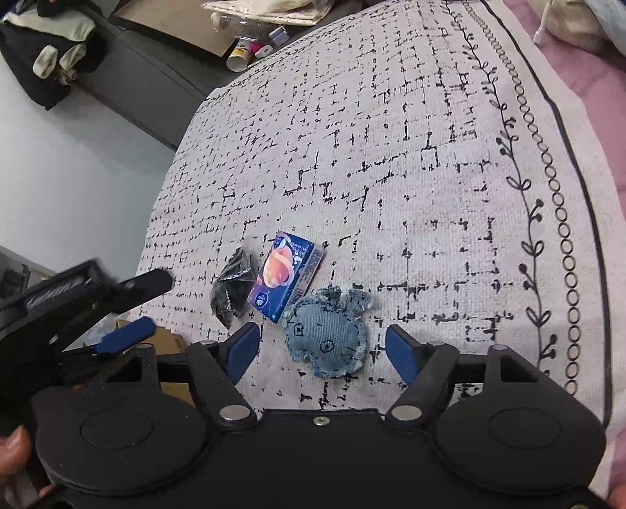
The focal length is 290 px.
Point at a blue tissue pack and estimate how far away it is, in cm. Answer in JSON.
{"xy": [287, 274], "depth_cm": 22.3}
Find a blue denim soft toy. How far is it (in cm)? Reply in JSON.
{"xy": [326, 333], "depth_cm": 18.2}
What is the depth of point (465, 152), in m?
0.182
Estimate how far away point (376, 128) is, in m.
0.244
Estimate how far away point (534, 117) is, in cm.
16.6
